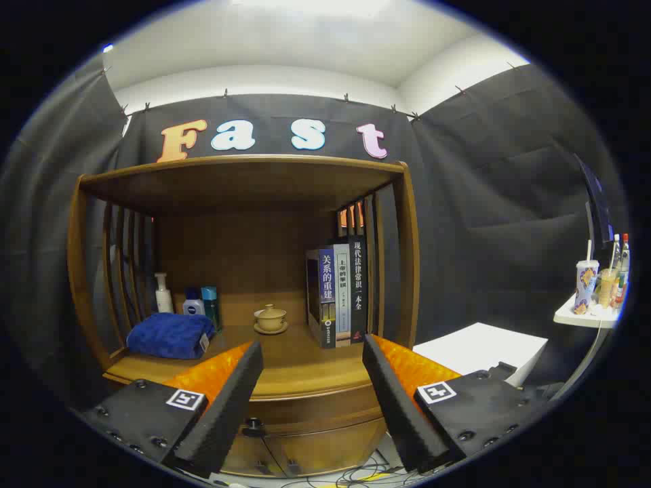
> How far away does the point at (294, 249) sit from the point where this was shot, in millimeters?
about 650 millimeters
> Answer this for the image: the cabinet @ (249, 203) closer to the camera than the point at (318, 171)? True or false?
false
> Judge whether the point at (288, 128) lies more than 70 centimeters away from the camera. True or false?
true
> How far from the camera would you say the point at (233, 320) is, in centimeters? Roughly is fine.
about 58 centimeters
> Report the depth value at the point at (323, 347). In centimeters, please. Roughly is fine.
about 43 centimeters
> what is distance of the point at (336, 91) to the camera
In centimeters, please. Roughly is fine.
about 125 centimeters
